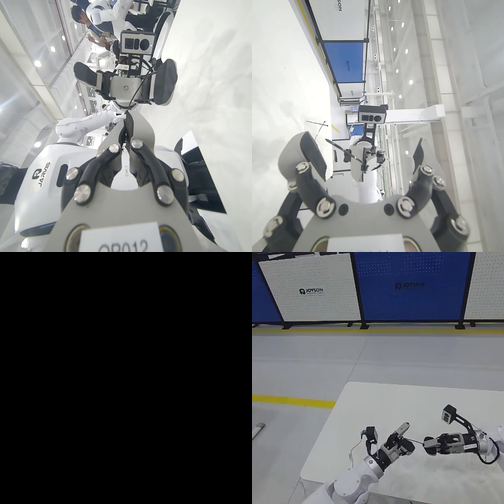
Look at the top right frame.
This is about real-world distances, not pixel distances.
| point (419, 41) ↔ point (472, 117) distance | 3.76 m. |
| more distant of point (472, 117) / point (300, 119) | Point (472, 117). |
| point (285, 116) depth value | 0.25 m. |
| nearer to lens (point (483, 141) / point (419, 41)) | Point (483, 141). |
| point (475, 248) camera distance | 2.38 m. |
| distance from camera to point (457, 70) | 3.66 m. |
